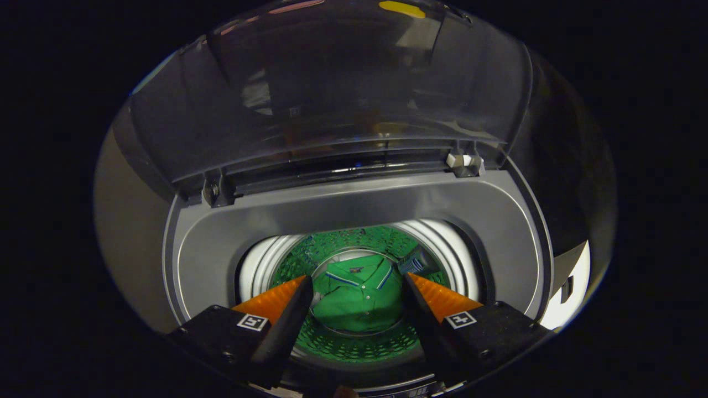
- Quick one: the spot at pixel (364, 71) nearer the lens than the spot at pixel (239, 184)? Answer in JSON.
- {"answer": true}
- What's the range from the camera to the spot at pixel (269, 181) in centimetres? Answer in JSON.
- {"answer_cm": 14.3}
